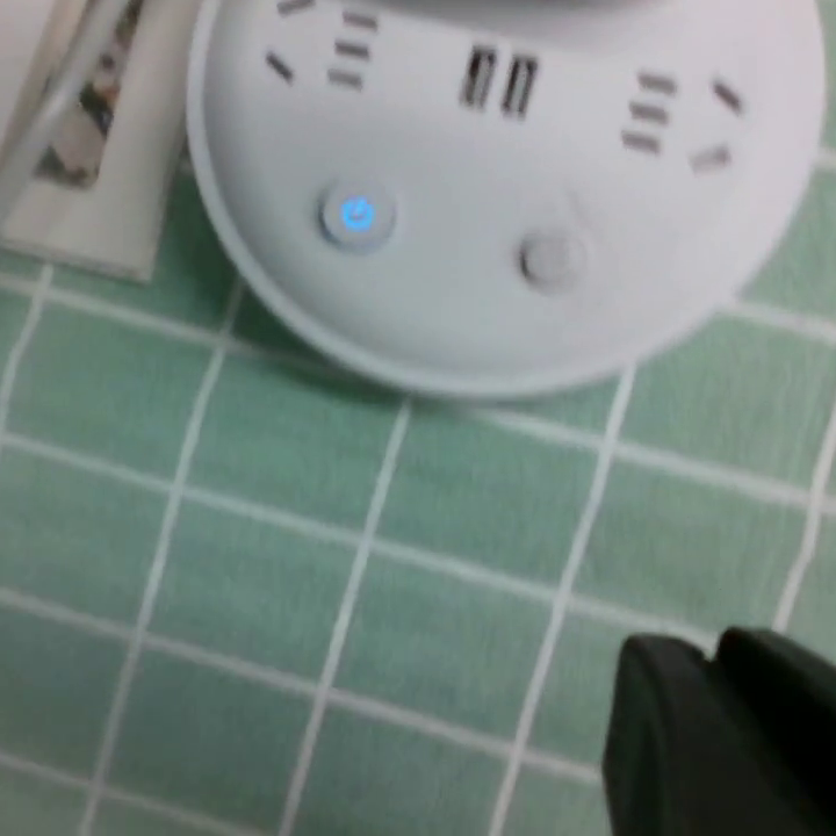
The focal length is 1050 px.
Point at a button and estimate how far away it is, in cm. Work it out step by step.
Pixel: (357, 213)
Endpoints: (320, 215), (395, 218)
Size in the image = sqrt((395 - 320)**2 + (218 - 215)**2) = 75 px
Actual size ~ 1.6 cm
Distance from the camera = focal length * actual size / size in the image = 1050 * 1.6 / 75 = 22.4 cm
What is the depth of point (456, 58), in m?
0.224
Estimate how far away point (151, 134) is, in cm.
25.7
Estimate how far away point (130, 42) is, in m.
0.256
